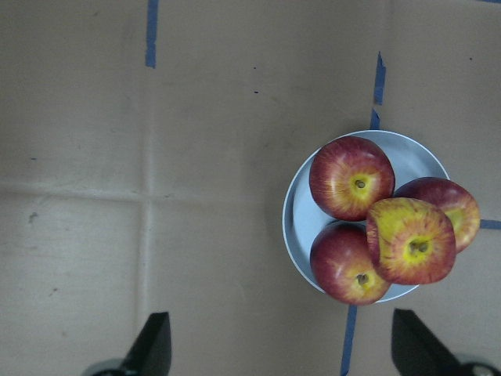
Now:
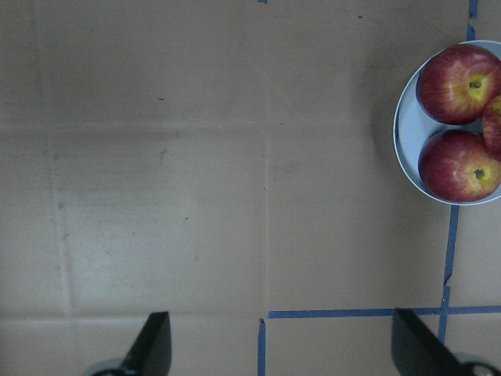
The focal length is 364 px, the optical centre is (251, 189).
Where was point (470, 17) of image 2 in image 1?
[375, 103]
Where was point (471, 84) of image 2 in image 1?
[356, 183]
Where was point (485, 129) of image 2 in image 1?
[369, 233]
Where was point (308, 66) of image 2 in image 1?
[198, 139]
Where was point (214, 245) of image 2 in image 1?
[83, 322]
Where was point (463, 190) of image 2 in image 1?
[345, 296]
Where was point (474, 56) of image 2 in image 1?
[359, 153]
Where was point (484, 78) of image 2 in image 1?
[370, 178]
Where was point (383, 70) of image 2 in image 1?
[279, 149]
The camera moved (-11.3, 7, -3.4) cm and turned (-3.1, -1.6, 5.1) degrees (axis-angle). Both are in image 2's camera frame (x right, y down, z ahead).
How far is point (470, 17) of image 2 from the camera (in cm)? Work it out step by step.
Match in image 1: (375, 103)
Lens distortion: small
With the camera's turn undone = (375, 103) rotated by (3.1, 1.6, -5.1) degrees = (379, 69)
Disparity in x = 379 − 470 = -91 px
Pixels from centre = 379 − 251 = 128 px
Depth = (focal length × move right − pixels from centre × move ahead) ÷ disparity = (364 × (-11.3) − 128 × (-3.4)) ÷ (-91) = (-4113.2 − (-435.2)) ÷ (-91) = -3678 ÷ (-91) = 40.4 cm
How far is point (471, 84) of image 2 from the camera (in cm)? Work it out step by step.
Match in image 1: (356, 183)
Lens distortion: small
With the camera's turn undone = (356, 183) rotated by (3.1, 1.6, -5.1) degrees = (366, 153)
Disparity in x = 366 − 471 = -105 px
Pixels from centre = 366 − 251 = 115 px
Depth = (focal length × move right − pixels from centre × move ahead) ÷ disparity = (364 × (-11.3) − 115 × (-3.4)) ÷ (-105) = (-4113.2 − (-391)) ÷ (-105) = -3722.2 ÷ (-105) = 35.4 cm
